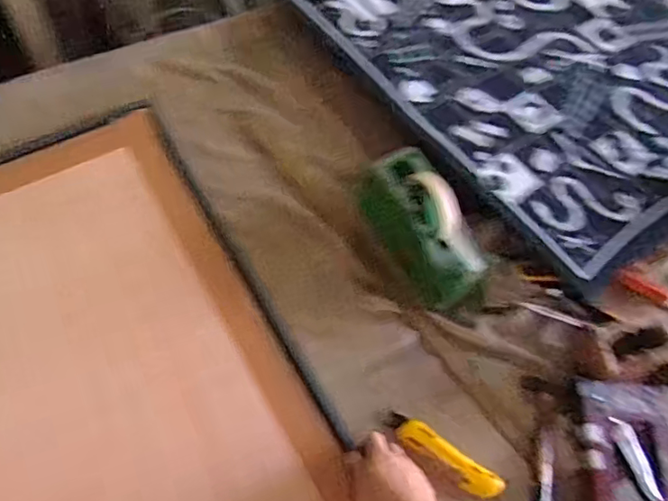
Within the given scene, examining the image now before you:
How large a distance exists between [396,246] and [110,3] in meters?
1.13

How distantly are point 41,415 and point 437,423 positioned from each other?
0.51m

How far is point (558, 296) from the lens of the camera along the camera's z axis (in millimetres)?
779

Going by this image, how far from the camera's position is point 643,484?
2.300 feet

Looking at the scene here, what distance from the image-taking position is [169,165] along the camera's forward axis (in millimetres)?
838

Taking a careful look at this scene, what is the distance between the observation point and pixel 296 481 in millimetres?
649

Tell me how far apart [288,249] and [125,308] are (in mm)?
238

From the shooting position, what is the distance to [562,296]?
0.78 metres

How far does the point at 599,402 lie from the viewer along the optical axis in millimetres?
719

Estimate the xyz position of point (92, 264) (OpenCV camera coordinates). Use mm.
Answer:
(-334, 20, 752)

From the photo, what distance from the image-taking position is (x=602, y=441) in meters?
0.70

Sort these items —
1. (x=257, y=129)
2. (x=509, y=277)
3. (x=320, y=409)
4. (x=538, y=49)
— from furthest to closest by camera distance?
1. (x=538, y=49)
2. (x=257, y=129)
3. (x=509, y=277)
4. (x=320, y=409)

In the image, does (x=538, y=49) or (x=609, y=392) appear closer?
(x=609, y=392)

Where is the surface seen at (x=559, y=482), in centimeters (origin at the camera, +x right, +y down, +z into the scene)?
(26.6, 27.9, 69.2)

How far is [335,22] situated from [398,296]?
48.8 centimetres

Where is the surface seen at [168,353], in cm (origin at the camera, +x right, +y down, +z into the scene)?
(-21.7, 13.4, 70.9)

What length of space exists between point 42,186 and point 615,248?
0.79m

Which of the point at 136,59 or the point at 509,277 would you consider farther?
the point at 136,59

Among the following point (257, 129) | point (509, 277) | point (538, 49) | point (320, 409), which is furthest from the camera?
point (538, 49)

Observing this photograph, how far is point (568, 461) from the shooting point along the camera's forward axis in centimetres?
69.9

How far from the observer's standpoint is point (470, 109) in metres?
0.91

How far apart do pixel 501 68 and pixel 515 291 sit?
40.0 centimetres

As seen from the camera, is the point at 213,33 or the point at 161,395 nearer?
the point at 161,395
